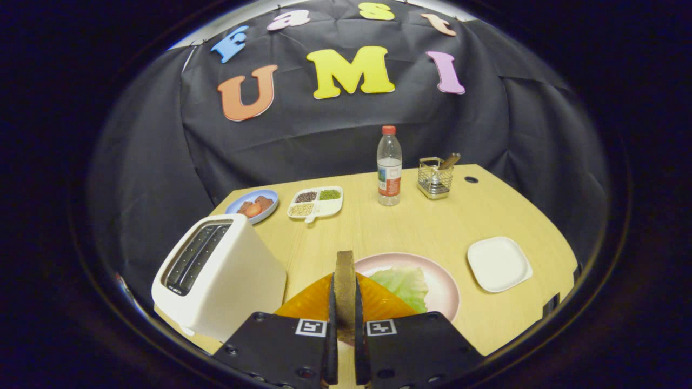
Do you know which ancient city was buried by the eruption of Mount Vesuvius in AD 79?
Pompeii was buried by that eruption.
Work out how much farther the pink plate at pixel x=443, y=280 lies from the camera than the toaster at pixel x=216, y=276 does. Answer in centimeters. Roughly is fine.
About 11 cm.
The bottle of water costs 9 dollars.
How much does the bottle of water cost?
9 dollars
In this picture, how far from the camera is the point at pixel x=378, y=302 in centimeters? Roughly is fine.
About 9 cm.
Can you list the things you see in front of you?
I see a toaster, a plate with lettuce, a bottle, a wire basket, a divided tray, a blue plate of food, a white dish and colorful letters on a dark cloth.
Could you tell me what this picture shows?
It shows my gripper holding a brownish slice over a wooden table set with a toaster, food and dishes, with colorful letters on a black cloth behind.
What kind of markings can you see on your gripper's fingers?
There are small square black-and-white tag markings on them.
